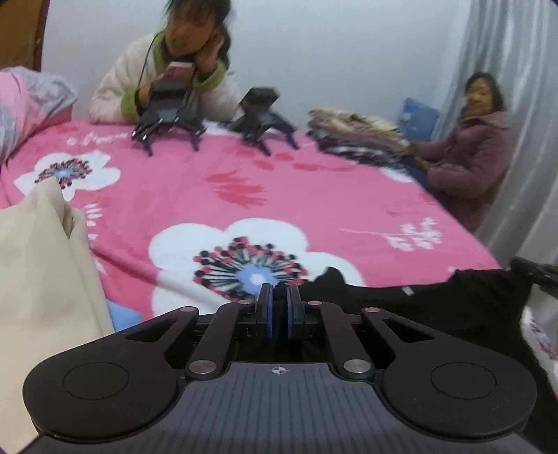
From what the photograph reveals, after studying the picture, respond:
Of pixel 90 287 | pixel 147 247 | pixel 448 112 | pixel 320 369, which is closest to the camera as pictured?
pixel 320 369

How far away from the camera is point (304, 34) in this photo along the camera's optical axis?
3.692 feet

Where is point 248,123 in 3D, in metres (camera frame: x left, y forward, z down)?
(0.078, 0.596, -0.253)

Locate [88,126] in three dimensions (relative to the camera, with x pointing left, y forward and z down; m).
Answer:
(0.542, 0.549, -0.288)

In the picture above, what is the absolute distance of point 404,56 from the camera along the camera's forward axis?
1.224m

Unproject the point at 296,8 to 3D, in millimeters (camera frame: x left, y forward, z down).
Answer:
(-86, 1023, -1169)

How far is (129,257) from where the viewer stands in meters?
0.237

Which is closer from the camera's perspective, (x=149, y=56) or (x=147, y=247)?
(x=147, y=247)

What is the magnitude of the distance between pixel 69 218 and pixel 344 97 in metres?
1.517

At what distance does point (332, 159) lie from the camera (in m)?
0.631

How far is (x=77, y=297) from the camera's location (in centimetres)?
14.6

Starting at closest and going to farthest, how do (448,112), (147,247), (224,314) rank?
(224,314), (147,247), (448,112)

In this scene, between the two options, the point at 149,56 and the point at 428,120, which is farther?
the point at 428,120

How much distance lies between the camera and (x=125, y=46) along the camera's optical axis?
95.3cm

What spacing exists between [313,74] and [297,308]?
58.35 inches

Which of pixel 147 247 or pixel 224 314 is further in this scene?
pixel 147 247

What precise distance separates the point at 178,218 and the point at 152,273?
0.358ft

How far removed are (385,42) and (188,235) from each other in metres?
1.591

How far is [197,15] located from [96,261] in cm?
68.6

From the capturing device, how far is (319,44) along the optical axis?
1.166m

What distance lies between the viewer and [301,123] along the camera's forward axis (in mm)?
1430

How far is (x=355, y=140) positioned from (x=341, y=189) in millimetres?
224

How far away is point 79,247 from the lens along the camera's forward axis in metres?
0.188
